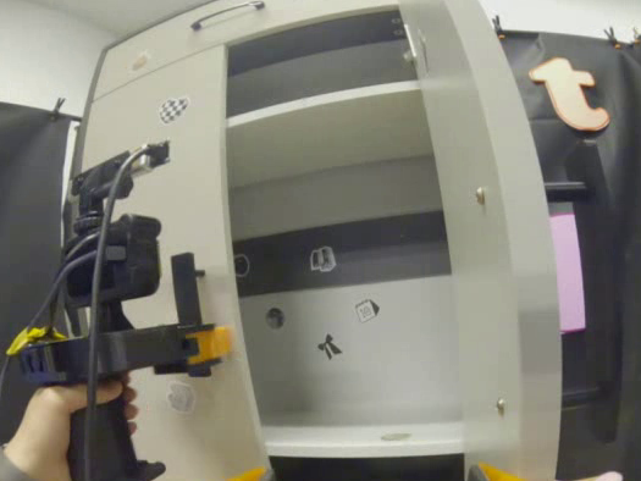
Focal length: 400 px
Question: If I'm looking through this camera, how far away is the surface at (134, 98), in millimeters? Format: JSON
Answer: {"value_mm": 508}

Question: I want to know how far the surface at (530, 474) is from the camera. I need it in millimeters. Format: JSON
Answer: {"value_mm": 94}

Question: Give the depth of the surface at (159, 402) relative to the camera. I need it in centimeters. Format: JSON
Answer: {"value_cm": 44.8}

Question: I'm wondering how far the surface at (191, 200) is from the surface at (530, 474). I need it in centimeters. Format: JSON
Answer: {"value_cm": 44.8}

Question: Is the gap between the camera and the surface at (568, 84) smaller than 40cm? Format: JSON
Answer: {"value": false}

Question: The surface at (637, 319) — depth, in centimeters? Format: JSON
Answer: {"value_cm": 69.2}

